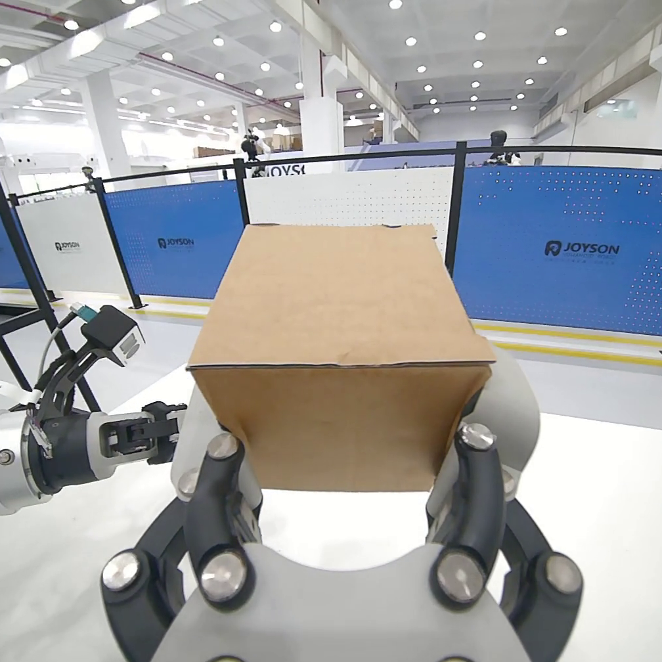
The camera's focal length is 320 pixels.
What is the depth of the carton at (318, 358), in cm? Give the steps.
True size ≈ 7.9 cm
Opposite edges: (189, 358), (496, 358)
Apparent size = 496 - 189 = 307 px
Distance = focal length · true size / apparent size = 320 · 7.9 / 307 = 8.2 cm
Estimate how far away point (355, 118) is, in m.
5.486
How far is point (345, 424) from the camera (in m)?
0.098
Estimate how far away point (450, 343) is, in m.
0.086
